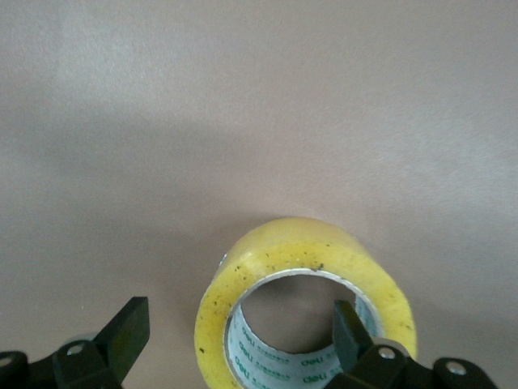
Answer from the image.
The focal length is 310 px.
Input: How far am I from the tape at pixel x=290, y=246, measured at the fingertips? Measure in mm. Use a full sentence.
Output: The separation between the fingertips and the tape at pixel x=290, y=246 measures 53 mm.
